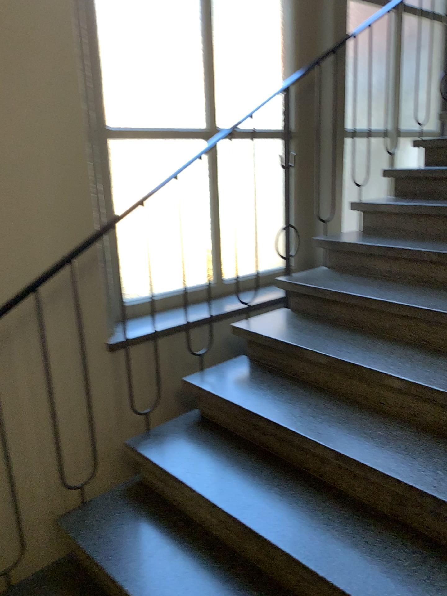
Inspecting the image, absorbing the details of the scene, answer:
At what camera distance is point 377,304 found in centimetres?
209

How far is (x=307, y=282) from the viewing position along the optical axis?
2385 millimetres

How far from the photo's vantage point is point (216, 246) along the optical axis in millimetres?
2791

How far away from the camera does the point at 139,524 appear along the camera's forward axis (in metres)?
1.75

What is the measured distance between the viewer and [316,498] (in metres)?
1.59

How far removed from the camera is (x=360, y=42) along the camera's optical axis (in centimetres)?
289

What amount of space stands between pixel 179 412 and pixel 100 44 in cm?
176

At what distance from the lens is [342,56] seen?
286cm

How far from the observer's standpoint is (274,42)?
2846 millimetres

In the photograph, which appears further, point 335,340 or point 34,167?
point 335,340

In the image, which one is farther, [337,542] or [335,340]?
[335,340]

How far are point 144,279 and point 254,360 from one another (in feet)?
2.35

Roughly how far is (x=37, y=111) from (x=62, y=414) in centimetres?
122

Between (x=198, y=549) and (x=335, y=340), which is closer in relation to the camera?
(x=198, y=549)

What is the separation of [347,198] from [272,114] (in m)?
0.65

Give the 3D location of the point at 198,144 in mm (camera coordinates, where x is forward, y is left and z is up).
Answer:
(2588, 128, 767)

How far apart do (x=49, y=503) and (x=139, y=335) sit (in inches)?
32.1

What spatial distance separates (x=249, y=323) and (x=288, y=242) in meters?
0.88

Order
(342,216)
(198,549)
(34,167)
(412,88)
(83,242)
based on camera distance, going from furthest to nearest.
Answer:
1. (412,88)
2. (342,216)
3. (83,242)
4. (34,167)
5. (198,549)

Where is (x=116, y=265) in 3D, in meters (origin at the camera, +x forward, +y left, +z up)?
(2.21, 0.47, 0.12)

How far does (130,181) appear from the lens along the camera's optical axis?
2.40 meters

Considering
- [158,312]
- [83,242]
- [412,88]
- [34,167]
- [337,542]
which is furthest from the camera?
[412,88]

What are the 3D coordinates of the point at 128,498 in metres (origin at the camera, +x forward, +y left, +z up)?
(1.87, 0.35, -0.78)
